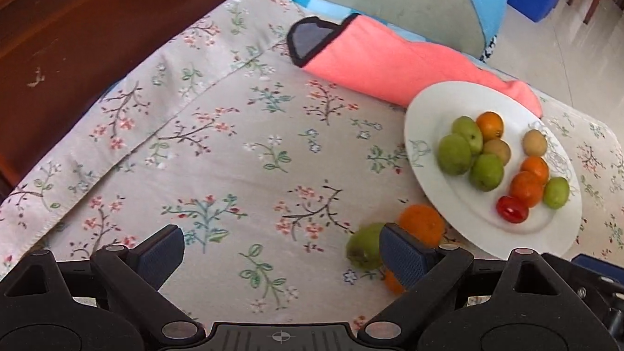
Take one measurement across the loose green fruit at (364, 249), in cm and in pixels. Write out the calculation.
Physical span ≈ 2.8 cm
Edges: (363, 269), (366, 224)
Apparent span = √((366 - 363)² + (269 - 224)²) = 45 px
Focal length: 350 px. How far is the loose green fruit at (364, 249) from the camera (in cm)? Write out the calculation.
Depth = focal length · physical span / apparent span = 350 · 2.8 / 45 = 21.8 cm
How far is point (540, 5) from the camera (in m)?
1.248
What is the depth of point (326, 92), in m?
0.322
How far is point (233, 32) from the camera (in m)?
0.343
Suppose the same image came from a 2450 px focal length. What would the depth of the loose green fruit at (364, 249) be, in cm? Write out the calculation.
Depth = focal length · physical span / apparent span = 2450 · 2.8 / 45 = 152.4 cm
